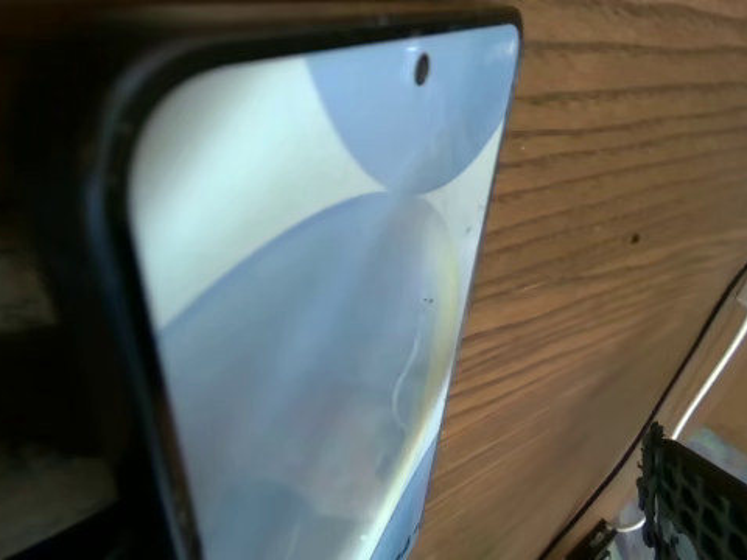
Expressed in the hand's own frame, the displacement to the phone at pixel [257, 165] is 0.021 m left, 0.059 m up and 0.014 m back.
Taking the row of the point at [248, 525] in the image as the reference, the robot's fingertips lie above it.
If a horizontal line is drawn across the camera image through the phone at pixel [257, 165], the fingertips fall below it.
